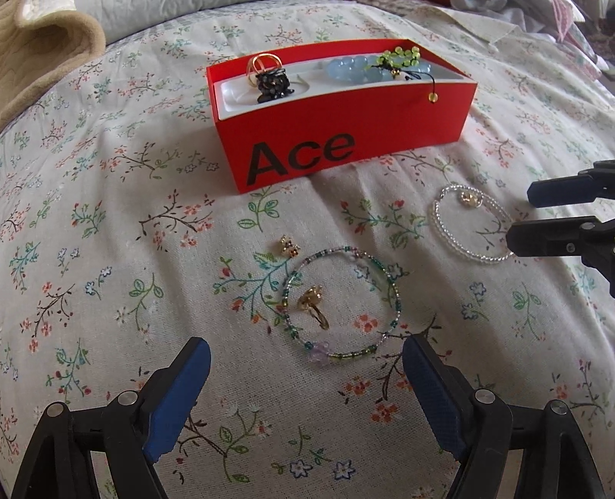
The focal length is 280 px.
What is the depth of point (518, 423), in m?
0.053
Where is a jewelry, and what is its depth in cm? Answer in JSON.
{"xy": [319, 352], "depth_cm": 12.6}
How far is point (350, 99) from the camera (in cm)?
13.9
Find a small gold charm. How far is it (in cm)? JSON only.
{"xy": [289, 248], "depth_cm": 15.5}
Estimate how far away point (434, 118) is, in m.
0.166
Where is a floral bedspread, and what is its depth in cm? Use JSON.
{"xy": [133, 248], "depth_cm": 15.5}
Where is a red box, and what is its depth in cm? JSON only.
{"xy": [293, 136], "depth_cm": 15.1}
